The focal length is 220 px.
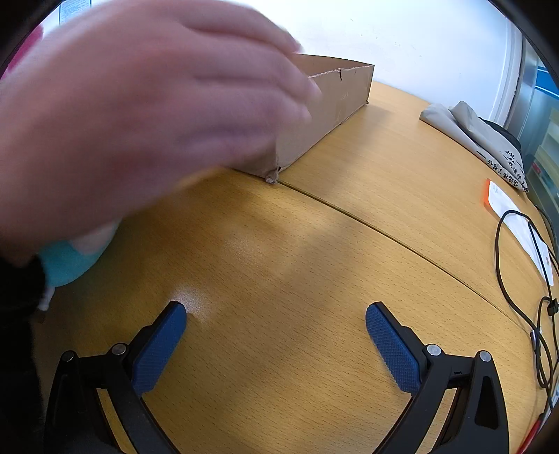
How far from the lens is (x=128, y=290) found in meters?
0.120

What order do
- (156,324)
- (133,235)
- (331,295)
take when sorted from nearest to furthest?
(156,324), (331,295), (133,235)

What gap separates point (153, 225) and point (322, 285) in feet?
0.448

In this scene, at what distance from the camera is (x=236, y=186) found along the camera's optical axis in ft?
0.585

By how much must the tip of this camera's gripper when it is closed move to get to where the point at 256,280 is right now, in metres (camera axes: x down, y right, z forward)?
(-0.013, -0.013, -0.003)

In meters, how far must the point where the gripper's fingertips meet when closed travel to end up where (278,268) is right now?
0.020

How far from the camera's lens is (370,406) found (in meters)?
0.080

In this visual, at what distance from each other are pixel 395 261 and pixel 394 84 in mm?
815

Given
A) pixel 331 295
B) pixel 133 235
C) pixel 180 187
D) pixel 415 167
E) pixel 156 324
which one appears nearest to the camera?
pixel 156 324

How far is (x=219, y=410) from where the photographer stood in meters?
0.081

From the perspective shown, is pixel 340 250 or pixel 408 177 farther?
pixel 408 177

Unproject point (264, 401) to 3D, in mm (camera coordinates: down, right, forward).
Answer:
(80, -6, 86)

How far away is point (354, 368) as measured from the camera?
9.5 cm

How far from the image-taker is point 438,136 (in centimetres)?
28.7

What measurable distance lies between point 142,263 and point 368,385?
0.164 meters

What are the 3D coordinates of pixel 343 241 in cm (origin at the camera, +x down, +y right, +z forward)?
(0.0, 4.6, 14.4)

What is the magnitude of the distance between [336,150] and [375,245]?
0.127m

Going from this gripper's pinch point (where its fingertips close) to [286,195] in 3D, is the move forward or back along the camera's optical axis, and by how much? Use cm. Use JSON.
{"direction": "forward", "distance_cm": 4.2}

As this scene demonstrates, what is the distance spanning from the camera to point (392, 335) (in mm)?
77

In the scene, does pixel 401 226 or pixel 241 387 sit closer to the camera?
pixel 241 387

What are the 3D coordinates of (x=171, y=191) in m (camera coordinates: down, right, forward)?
(-0.045, -0.096, 0.177)

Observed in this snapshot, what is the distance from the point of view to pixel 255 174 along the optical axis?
18.5 centimetres

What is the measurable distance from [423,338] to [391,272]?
0.166 feet

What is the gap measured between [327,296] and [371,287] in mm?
29

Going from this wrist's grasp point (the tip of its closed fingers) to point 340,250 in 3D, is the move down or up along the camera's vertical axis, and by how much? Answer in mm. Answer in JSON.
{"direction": "up", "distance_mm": 30}

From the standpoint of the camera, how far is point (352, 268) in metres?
0.131

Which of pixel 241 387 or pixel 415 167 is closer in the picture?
pixel 241 387
